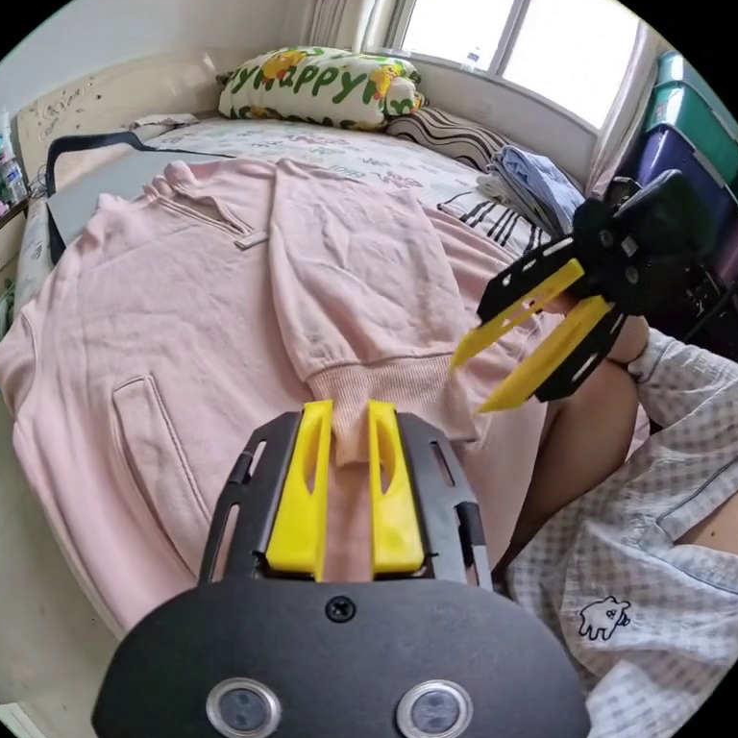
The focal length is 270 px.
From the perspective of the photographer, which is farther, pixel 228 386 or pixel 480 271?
pixel 480 271

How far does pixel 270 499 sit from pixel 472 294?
0.312 meters

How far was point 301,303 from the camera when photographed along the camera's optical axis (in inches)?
9.40

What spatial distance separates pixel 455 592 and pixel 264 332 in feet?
0.703

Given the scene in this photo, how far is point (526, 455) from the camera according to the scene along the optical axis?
215 millimetres

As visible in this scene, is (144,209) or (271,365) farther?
(144,209)

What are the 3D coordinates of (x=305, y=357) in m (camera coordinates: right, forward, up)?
(-0.048, 0.199, 0.009)

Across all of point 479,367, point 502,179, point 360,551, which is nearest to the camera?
point 360,551

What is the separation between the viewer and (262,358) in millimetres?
199

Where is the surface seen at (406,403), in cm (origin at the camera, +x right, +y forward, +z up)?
(2.9, 20.2, -2.5)

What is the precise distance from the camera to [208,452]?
0.468 ft

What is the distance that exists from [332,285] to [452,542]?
24.0cm

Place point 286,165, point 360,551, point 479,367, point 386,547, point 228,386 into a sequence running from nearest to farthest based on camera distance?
point 386,547 < point 360,551 < point 228,386 < point 479,367 < point 286,165

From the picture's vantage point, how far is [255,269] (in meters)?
0.257

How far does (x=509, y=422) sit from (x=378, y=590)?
21.6 cm

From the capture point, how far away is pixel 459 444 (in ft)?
0.632

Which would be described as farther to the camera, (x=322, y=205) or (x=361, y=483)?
(x=322, y=205)

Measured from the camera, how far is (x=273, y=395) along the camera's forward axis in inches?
7.19

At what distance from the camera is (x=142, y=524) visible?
0.365 ft

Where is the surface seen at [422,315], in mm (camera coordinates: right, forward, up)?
(53, 264, 53)

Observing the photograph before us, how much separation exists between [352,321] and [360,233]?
0.573ft

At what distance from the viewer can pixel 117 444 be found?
0.127m
